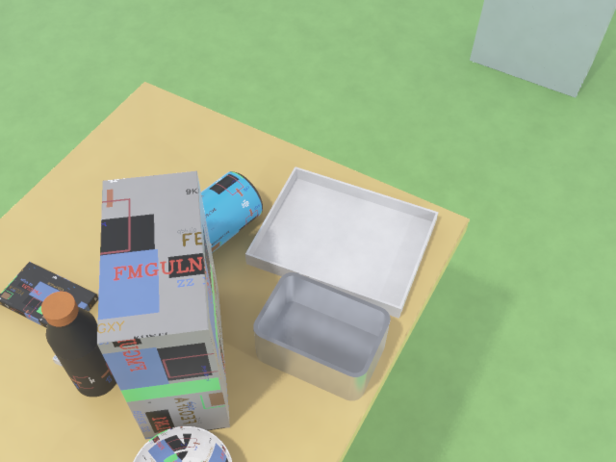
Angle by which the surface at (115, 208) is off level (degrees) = 0
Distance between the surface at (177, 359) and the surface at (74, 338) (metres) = 0.127
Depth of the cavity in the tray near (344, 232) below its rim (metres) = 0.019
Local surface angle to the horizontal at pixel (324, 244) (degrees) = 0
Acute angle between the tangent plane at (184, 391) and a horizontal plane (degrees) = 90
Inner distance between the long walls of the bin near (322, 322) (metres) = 0.078
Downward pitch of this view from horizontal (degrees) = 53
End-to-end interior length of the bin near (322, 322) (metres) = 0.119
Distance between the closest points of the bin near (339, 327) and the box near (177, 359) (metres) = 0.036
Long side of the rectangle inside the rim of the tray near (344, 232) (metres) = 0.189
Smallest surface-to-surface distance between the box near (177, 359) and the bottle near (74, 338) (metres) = 0.027
